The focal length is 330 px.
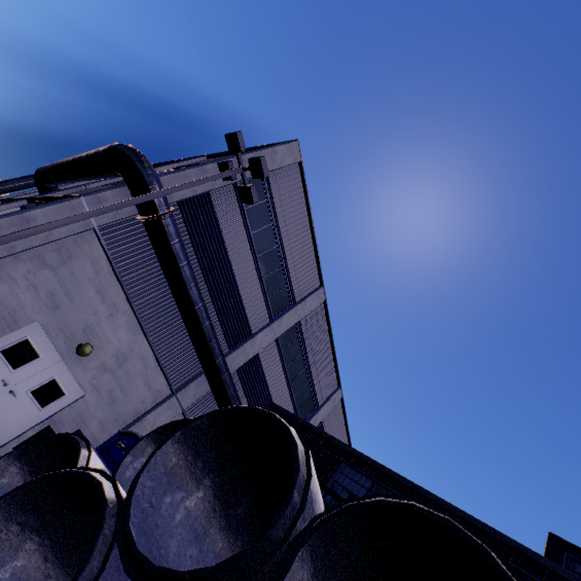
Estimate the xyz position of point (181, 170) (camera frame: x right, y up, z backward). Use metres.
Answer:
(-3.98, 4.41, -12.11)

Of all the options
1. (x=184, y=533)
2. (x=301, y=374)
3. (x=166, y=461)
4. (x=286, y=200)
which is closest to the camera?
(x=166, y=461)

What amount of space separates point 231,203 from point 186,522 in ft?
39.1

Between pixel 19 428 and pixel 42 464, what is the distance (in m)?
5.62

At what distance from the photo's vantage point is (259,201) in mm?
15350

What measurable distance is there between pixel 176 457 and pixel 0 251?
8423 millimetres

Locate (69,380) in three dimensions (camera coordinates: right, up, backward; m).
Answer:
(-7.22, -2.94, -10.92)

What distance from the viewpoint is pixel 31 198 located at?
47.6ft

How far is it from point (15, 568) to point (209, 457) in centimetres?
248

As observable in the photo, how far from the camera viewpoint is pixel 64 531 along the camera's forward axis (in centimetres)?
434

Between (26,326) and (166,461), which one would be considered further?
(26,326)

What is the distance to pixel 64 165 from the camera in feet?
44.2

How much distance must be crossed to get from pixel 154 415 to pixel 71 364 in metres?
3.79

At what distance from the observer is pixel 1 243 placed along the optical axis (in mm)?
7504

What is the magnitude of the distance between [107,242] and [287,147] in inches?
358

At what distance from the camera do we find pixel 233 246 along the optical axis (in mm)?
14585

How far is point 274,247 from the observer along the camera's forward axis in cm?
1648

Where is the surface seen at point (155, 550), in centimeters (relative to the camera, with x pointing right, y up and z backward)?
(-147, -283, -363)

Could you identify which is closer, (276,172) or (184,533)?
(184,533)

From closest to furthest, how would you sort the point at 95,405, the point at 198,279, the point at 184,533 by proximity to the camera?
the point at 184,533 < the point at 95,405 < the point at 198,279

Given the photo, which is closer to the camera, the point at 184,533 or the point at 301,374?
the point at 184,533

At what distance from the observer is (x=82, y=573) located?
2954mm

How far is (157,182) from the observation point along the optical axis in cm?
1036
